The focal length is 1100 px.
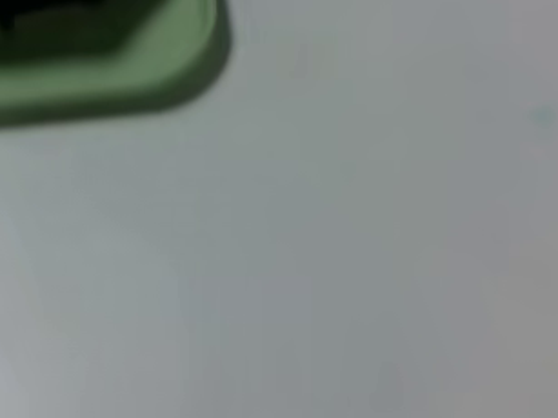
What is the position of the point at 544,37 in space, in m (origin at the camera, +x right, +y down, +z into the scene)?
(0.100, -0.065, 0.430)

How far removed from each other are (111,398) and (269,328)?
5.7 cm

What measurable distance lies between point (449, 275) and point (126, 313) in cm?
11.1

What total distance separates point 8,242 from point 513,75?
19.6cm

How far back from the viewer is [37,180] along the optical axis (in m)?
0.394

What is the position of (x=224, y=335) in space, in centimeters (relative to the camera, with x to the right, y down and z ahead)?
(-1.8, 4.2, 37.4)

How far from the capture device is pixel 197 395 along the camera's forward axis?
1.199 feet

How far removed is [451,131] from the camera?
41.1 centimetres

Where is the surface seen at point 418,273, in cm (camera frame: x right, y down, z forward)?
(4.7, 2.2, 38.8)

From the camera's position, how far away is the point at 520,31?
0.431 metres

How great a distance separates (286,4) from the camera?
43.1cm

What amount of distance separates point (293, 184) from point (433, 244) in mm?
52

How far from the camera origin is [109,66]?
412 mm

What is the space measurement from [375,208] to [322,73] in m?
0.058

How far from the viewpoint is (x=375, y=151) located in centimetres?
40.6

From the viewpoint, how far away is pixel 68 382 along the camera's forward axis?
36.4cm

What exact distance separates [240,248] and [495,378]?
93 mm

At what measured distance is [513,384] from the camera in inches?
14.72
